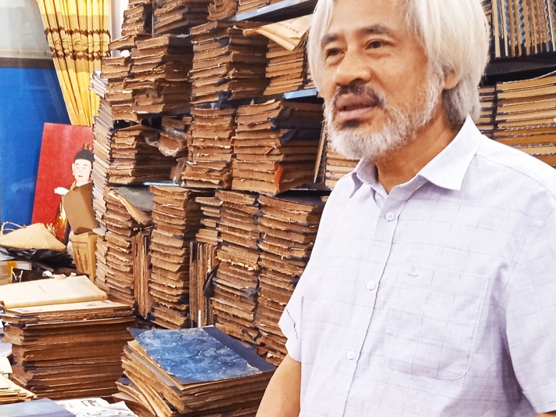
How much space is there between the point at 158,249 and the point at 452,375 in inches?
121

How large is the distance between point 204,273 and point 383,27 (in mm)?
2536

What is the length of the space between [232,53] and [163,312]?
4.33 feet

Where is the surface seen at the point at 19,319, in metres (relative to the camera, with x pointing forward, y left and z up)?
(4.23, 1.20, -0.51)

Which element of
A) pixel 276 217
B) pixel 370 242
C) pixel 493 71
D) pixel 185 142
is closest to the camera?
pixel 370 242

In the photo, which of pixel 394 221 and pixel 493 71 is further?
pixel 493 71

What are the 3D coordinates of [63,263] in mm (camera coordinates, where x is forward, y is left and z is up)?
(5831, 1358, -347)

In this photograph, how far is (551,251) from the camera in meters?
1.52

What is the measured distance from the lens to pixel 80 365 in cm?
440

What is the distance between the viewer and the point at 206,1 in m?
4.49

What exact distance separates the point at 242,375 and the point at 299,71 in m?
1.13

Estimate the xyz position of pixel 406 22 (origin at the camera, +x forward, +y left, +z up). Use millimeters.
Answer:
(1731, -229, 334)

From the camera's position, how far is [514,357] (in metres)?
1.51

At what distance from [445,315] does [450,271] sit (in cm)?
7

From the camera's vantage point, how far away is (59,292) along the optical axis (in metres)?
4.68

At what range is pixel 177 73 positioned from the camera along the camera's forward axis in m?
4.62

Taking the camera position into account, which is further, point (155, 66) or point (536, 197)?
point (155, 66)

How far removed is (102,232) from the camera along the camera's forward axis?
17.4 ft

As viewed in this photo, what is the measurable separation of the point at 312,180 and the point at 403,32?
1835 millimetres

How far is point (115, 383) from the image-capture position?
4.42m

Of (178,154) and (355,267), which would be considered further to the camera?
(178,154)

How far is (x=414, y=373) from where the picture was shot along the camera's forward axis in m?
1.60

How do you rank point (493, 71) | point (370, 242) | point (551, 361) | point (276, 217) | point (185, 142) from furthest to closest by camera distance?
point (185, 142), point (276, 217), point (493, 71), point (370, 242), point (551, 361)
